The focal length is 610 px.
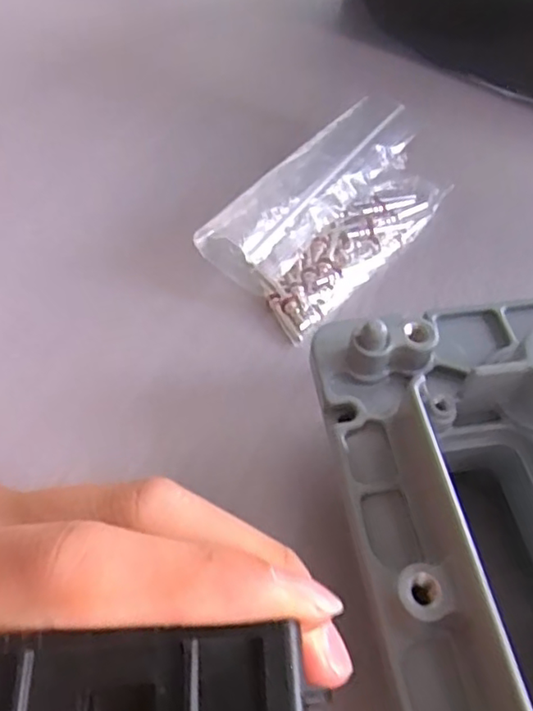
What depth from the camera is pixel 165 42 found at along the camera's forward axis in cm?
34.9

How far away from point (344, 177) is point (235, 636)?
0.610 feet

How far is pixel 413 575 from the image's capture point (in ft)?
0.417

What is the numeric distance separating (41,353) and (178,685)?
0.157 meters

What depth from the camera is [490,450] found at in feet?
0.534

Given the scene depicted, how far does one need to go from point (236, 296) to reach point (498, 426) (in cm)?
10.8

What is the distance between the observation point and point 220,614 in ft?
0.314

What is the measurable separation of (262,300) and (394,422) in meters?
0.088

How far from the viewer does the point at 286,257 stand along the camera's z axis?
0.736ft

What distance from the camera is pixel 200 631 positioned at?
0.315ft

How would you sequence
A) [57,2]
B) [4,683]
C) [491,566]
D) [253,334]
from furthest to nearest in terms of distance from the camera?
1. [57,2]
2. [253,334]
3. [491,566]
4. [4,683]

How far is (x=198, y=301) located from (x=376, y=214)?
0.278 feet

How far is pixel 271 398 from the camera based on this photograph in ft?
0.695

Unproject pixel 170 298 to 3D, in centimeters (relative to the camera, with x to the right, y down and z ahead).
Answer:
(-3.6, -2.1, 22.8)

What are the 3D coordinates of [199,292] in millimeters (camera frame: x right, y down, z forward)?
(-25, -24, 228)

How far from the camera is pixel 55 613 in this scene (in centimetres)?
9.5

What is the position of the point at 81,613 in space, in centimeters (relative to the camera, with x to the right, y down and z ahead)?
(-2.9, 4.0, 9.5)

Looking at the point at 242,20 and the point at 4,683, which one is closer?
the point at 4,683

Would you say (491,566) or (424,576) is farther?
(491,566)

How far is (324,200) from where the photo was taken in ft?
0.763

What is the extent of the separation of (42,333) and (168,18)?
23.5cm

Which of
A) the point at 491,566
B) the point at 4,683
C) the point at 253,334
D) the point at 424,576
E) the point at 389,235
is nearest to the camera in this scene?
the point at 4,683

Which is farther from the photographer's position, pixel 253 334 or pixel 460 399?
pixel 253 334
